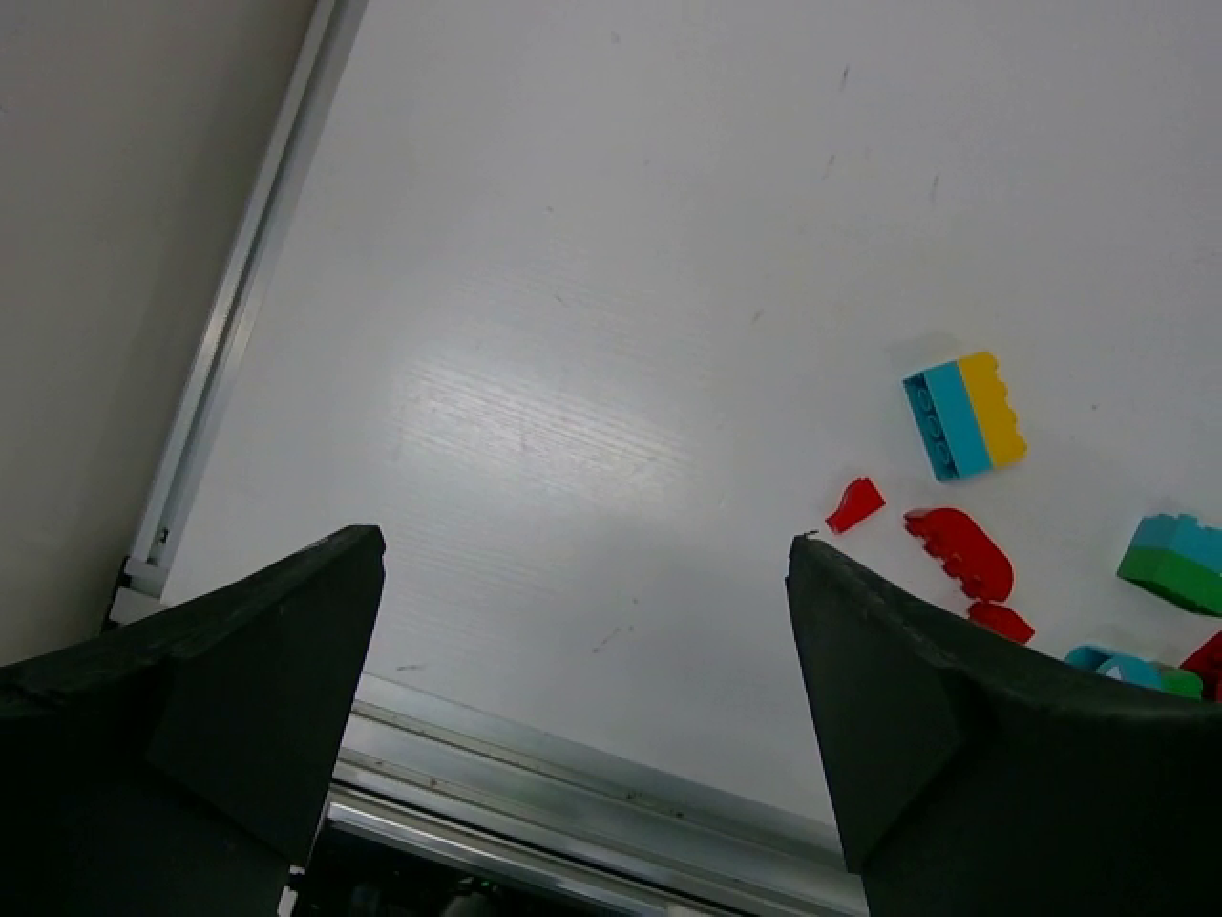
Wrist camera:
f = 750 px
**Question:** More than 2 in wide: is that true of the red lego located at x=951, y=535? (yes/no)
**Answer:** No

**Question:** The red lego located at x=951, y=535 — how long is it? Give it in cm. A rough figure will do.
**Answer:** 6 cm

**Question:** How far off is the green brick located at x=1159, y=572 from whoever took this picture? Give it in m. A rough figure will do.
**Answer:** 0.40 m

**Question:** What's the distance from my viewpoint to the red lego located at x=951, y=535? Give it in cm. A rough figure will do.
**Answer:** 41 cm

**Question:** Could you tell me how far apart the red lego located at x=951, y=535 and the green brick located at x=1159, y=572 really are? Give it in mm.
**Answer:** 115 mm

